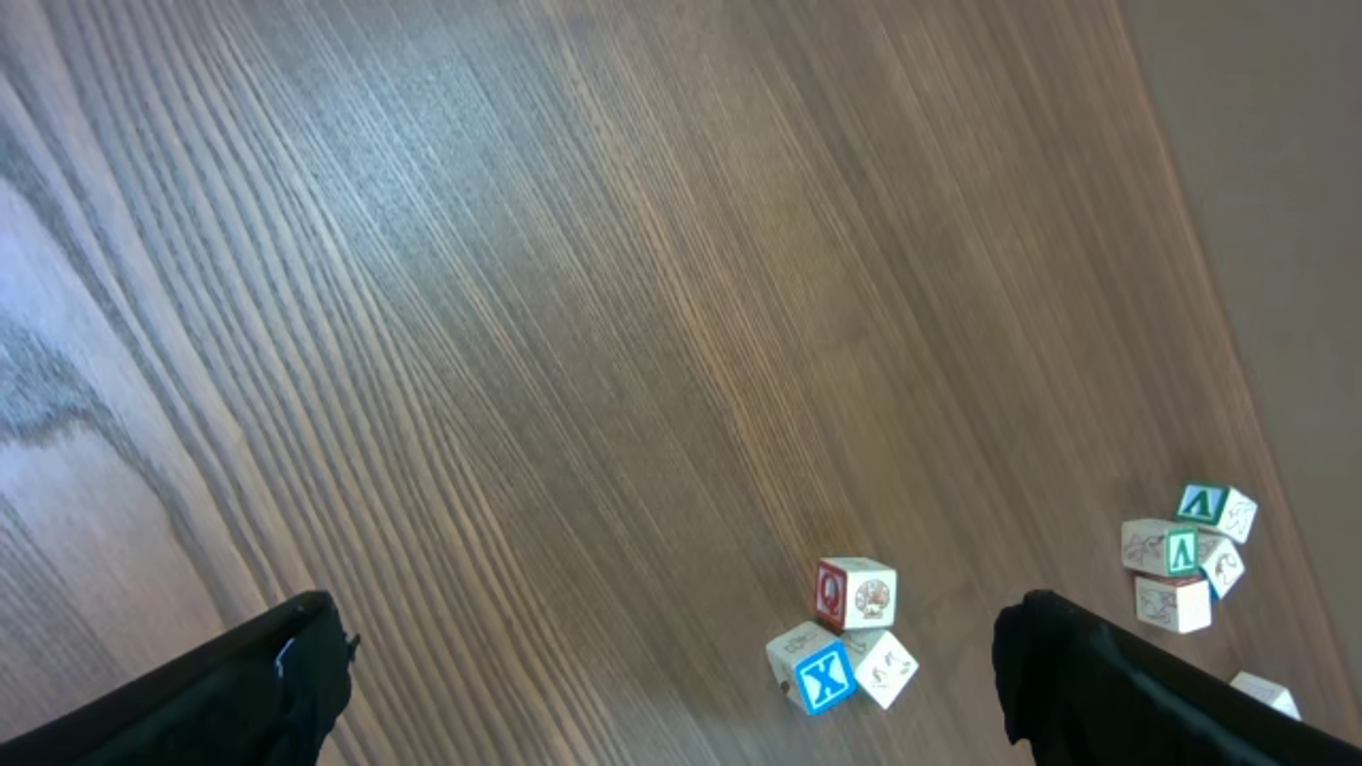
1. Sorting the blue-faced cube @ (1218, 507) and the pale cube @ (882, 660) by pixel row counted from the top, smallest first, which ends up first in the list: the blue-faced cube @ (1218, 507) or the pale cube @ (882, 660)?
The blue-faced cube.
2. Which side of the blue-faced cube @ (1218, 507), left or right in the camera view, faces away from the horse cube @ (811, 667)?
Right.
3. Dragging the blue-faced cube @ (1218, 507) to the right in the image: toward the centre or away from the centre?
Away from the centre.
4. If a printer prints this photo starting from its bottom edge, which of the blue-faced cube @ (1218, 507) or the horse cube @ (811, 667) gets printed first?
The horse cube.
